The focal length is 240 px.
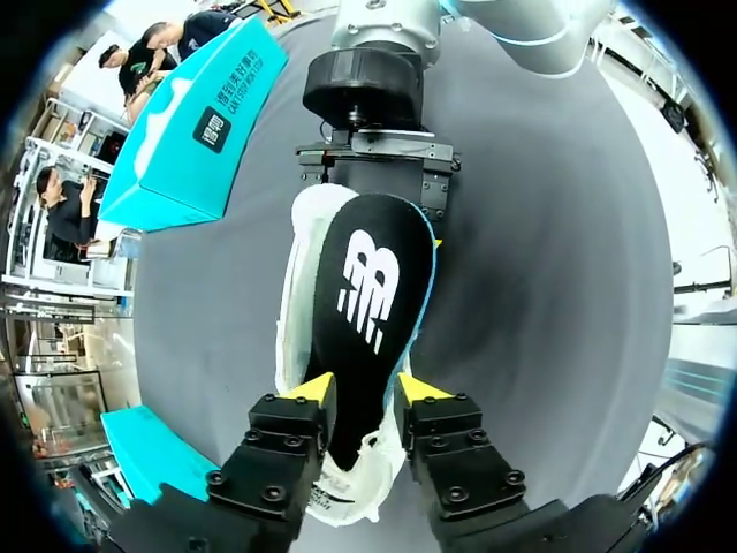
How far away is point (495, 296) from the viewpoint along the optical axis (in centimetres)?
19.7

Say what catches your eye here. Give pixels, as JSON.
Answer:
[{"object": "insole", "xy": [369, 287]}]

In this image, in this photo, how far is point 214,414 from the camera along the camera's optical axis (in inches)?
10.45

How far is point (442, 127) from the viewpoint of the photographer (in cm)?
22.3

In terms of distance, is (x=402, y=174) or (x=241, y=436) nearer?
(x=402, y=174)

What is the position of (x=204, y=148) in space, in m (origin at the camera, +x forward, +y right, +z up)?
(0.224, -0.207, 0.171)

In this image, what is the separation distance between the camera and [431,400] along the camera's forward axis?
81 mm

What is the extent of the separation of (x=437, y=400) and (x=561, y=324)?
0.617 ft

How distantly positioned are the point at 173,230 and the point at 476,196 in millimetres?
458

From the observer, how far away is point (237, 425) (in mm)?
254

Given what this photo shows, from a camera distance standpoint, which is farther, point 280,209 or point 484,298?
point 280,209

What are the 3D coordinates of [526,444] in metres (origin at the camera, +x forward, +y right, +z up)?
(0.170, 0.167, -0.168)

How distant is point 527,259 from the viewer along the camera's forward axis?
0.191 m

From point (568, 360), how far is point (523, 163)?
0.209m

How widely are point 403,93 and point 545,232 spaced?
0.184 metres

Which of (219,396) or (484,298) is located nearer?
(484,298)

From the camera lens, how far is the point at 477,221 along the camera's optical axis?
20.7cm

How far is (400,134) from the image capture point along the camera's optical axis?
152 millimetres
